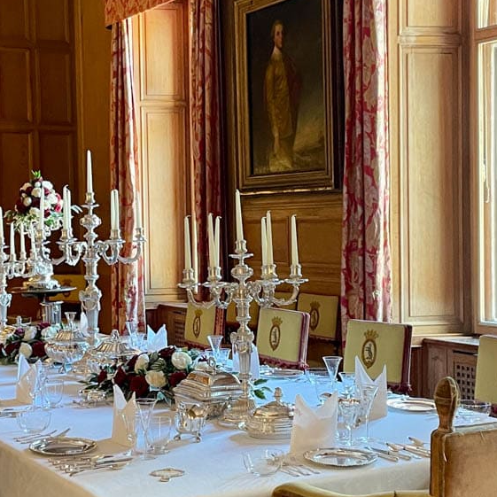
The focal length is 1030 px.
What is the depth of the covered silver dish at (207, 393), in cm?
405.1
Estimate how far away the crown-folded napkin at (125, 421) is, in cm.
325.8
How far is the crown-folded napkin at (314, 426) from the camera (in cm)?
315.8
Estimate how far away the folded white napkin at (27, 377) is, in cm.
399.0
